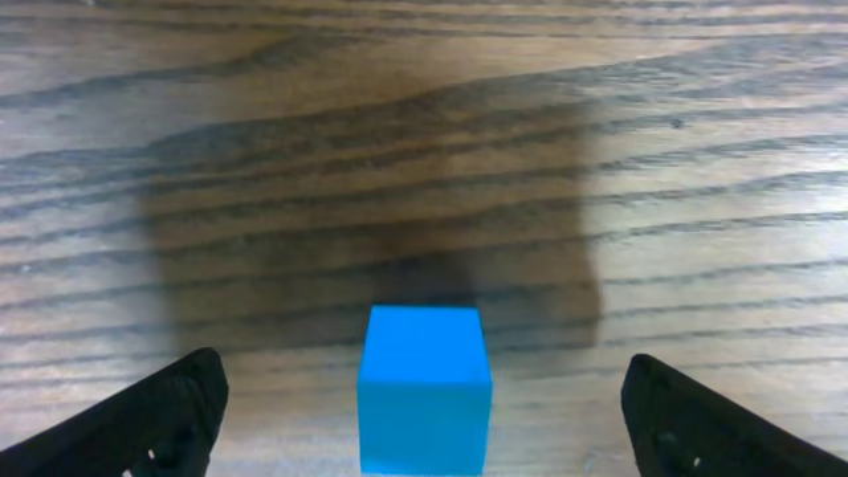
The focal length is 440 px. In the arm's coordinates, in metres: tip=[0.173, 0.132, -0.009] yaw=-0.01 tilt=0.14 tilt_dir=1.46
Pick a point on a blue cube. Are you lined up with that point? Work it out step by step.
Blue cube: at (424, 388)
Going straight down, the gripper lands at: (423, 376)
Offset right in the image: about 0.000 m
Offset up in the image: about 0.010 m, after correcting for the viewing angle (in raw pixels, the point is below the landing spot)
Image right, in the arm's axes = (cos(yaw), sin(yaw)) = (cos(-0.01), sin(-0.01)) = (1.000, -0.010)
Image up, in the arm's axes = (-sin(yaw), cos(yaw)) = (0.010, 1.000)
Move = offset right * image right + offset up * image up = 0.000 * (1.000, -0.010) + 0.010 * (0.010, 1.000) = (0.000, 0.010) m
Goal = tip + move = (0.173, 0.132) + (0.000, 0.010) = (0.173, 0.142) m
Distance to move = sqrt(0.000^2 + 0.010^2) = 0.010 m
Lined up (within 0.02 m)? 0.010 < 0.02, so yes
